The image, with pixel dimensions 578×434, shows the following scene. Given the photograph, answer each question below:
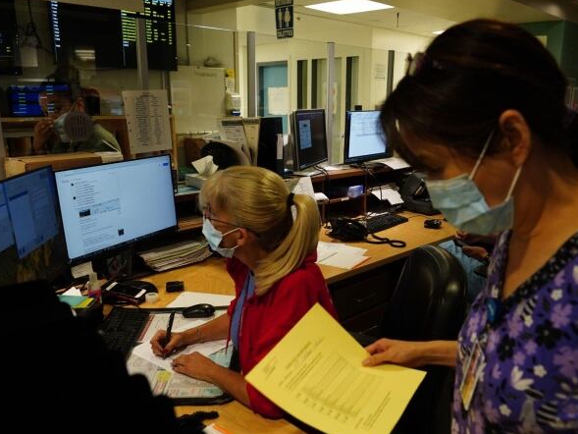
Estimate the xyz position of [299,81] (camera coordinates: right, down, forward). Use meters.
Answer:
(0.19, -2.25, 8.42)

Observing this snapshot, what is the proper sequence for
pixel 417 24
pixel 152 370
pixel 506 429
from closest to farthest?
1. pixel 506 429
2. pixel 152 370
3. pixel 417 24

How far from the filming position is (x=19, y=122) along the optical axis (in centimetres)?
483

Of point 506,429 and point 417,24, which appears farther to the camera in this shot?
point 417,24

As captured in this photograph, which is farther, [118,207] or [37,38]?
[37,38]

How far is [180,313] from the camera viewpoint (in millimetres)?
1840

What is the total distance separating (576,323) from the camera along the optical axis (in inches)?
26.5

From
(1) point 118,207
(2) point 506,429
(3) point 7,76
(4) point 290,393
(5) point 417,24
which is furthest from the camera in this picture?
(5) point 417,24

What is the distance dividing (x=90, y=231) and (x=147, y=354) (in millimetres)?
627

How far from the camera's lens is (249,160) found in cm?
304

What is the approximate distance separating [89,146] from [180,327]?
1.82 m

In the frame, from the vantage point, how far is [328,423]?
39.6 inches

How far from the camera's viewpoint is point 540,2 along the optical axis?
16.4 feet

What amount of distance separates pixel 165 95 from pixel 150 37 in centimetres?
363

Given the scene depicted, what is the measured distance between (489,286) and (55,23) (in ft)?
18.5

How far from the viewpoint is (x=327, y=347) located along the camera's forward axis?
1181 mm

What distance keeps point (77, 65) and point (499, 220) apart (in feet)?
18.8

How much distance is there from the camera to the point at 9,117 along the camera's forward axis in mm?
4825

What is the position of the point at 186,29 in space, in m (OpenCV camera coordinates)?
(-1.26, -2.32, 6.35)

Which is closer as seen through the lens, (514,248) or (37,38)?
(514,248)

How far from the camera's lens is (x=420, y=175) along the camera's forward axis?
3.07 feet

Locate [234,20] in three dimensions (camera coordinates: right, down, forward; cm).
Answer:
(-71, -257, 666)

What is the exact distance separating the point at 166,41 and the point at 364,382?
5.70 m
